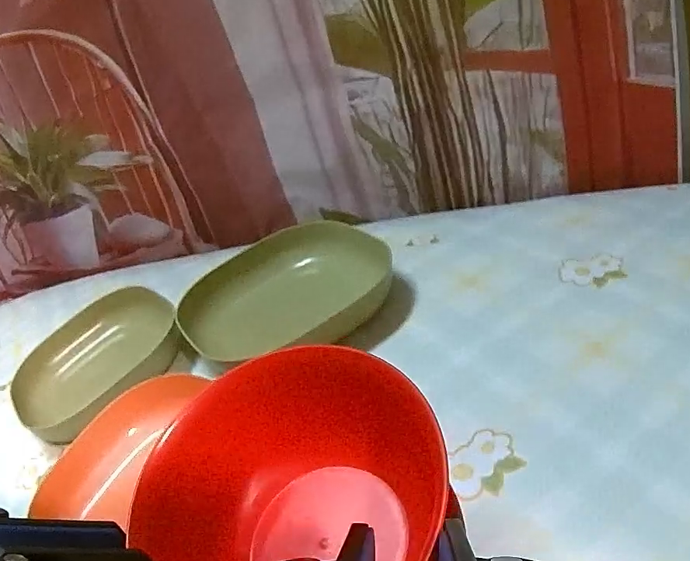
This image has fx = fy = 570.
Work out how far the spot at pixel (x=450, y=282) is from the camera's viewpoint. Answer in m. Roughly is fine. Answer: 0.40 metres
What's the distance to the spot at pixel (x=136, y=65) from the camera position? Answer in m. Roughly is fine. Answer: 0.55 metres
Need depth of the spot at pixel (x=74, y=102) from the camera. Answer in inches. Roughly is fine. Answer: 23 inches
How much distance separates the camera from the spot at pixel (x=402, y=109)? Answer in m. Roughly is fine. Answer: 0.52 metres
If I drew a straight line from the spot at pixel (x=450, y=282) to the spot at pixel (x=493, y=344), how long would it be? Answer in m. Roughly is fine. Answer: 0.08 metres
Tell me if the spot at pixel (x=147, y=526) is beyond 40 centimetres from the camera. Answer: No
